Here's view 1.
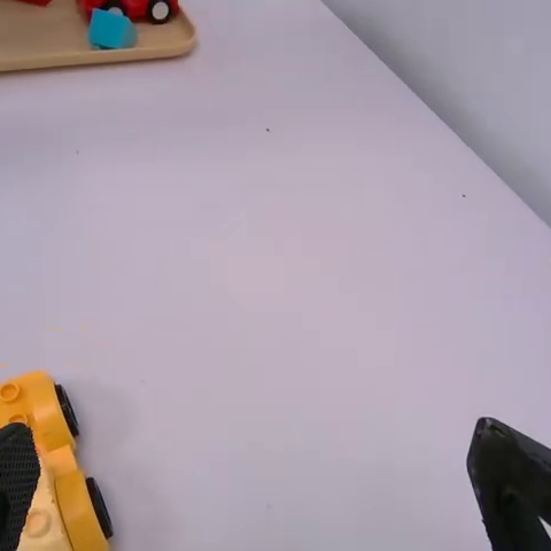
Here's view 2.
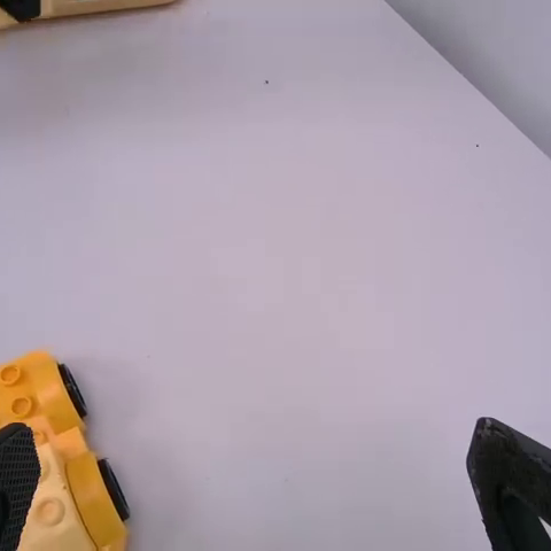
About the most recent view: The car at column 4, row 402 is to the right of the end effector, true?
nope
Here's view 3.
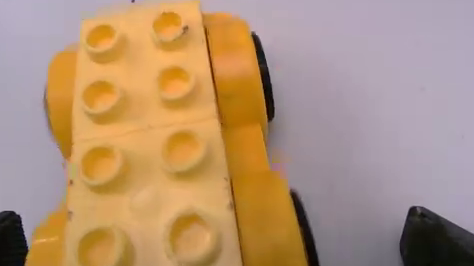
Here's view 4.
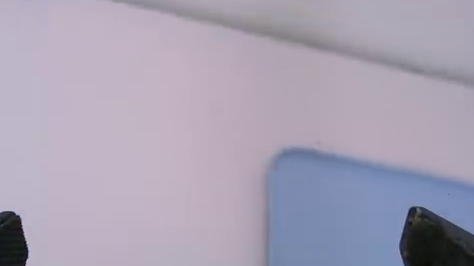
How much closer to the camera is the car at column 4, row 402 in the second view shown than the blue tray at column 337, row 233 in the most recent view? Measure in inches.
7.3 inches
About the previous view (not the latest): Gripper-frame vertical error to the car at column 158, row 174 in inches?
up 1.0 inches
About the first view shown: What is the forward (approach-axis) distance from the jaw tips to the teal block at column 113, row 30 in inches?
about 15.2 inches
